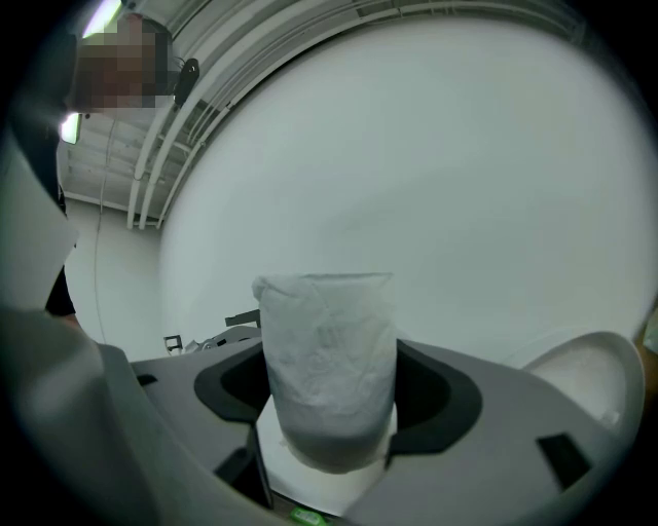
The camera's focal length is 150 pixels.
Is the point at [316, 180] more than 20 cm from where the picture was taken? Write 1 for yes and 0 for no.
1
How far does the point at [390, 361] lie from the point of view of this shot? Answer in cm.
Around 8.0 cm.
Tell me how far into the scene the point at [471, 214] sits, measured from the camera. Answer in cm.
It's about 19.6 cm away.
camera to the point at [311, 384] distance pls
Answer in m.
0.072 m from the camera.
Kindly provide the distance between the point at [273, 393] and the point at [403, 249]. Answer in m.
Around 0.254 m, point to point.
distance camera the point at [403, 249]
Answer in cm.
Close to 24.7 cm.
